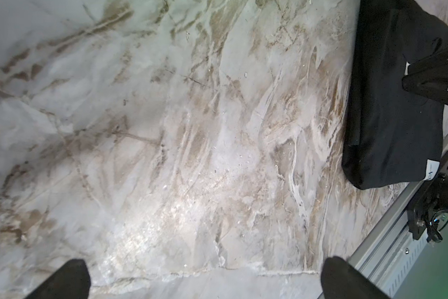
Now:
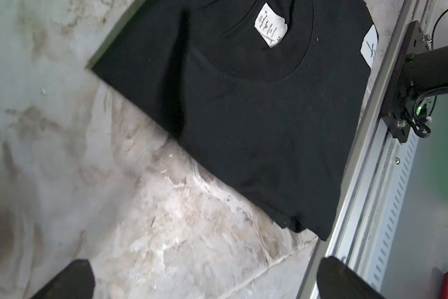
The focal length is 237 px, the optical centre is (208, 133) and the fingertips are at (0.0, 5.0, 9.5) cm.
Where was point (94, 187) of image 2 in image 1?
[243, 147]
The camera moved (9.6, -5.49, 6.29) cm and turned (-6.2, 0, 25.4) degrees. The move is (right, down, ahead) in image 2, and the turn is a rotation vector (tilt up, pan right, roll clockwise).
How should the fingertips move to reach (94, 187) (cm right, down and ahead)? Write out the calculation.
In image 1: (243, 147)
Lens distortion: small
With the camera's turn undone = (243, 147) rotated by (6.2, 0, -25.4) degrees = (240, 106)
Disparity in x = 240 - 94 = 146 px
Pixels from centre = 240 - 208 = 32 px
Depth = (focal length * move right - pixels from centre * move ahead) / disparity = (237 * 9.6 - 32 * 6.29) / 146 = (2275.2 - 201.28) / 146 = 2073.92 / 146 = 14.2 cm
Right of the camera ~ -6.8 cm
Down from the camera ~ 3.0 cm
Offset = (right, down, depth) - fingertips = (-6.8, 3.0, 14.2) - (0.0, 5.0, 9.5) = (-6.8, -2.0, 4.7) cm
Between the fingers? no
